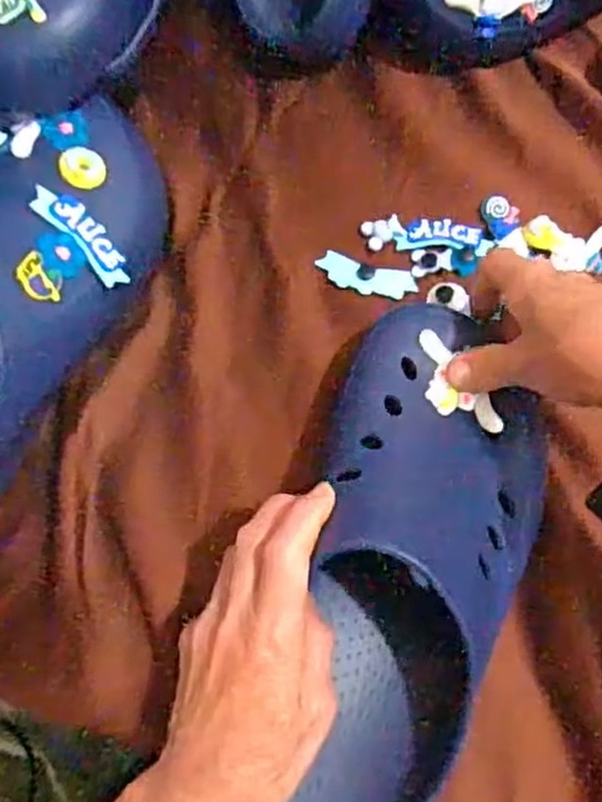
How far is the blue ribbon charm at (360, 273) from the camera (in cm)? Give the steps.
Edges: (315, 264), (417, 292)
True size ≈ 6.7 cm
Apparent size = √((417 - 315)² + (292 - 264)²) = 106 px
Focal length ≈ 740 px
Distance from the camera = focal length · true size / apparent size = 740 · 6.7 / 106 = 46.8 cm
